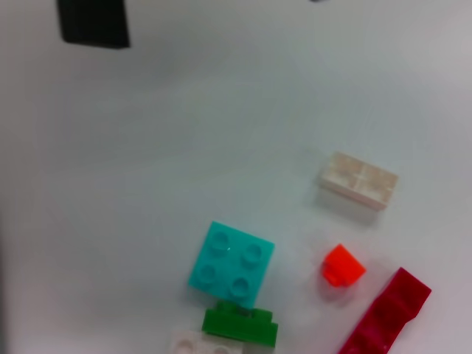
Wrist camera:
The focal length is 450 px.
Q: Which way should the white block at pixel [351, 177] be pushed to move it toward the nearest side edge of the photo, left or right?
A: right
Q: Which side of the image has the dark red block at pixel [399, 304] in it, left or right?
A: right
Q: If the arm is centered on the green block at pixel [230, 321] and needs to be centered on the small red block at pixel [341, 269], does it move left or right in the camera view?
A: right
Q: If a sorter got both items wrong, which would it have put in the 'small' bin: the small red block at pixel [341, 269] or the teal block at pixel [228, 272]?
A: the teal block
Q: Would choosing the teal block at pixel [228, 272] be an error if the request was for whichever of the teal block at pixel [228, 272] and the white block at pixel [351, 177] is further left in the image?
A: no
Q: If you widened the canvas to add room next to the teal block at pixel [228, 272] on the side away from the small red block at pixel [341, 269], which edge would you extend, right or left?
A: left
